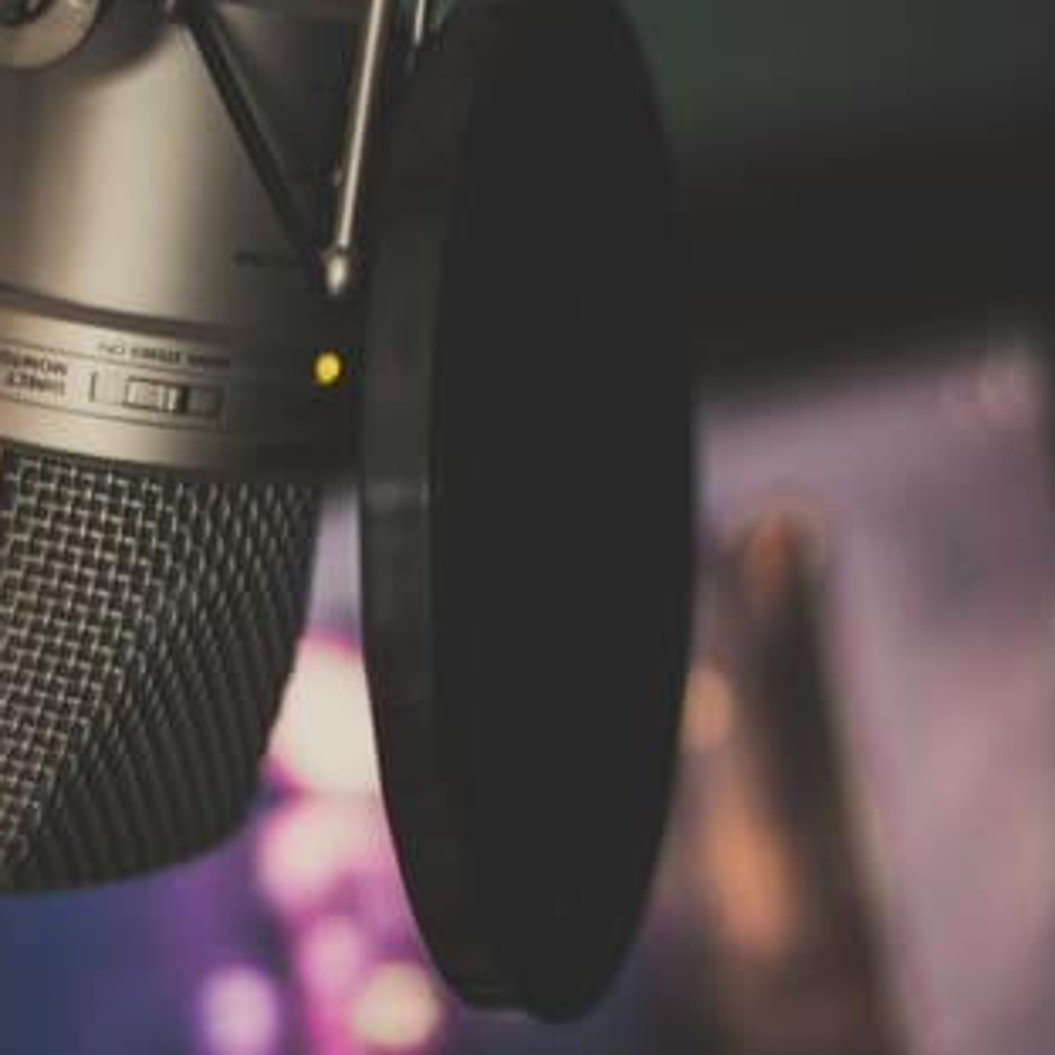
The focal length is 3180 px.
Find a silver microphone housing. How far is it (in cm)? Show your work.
Pixel: (109, 458)
Edge pixels: (55, 884), (157, 11)
Size in pixels = √((157 - 55)² + (884 - 11)²) = 879 px
Physical size ≈ 12.4 cm
Depth = focal length × physical size / size in pixels = 3180 × 12.4 / 879 = 44.9 cm
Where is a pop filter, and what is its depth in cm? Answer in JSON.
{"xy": [525, 488], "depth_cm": 43.9}
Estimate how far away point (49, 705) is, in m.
0.455
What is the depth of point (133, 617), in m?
0.457
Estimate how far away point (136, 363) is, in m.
0.435
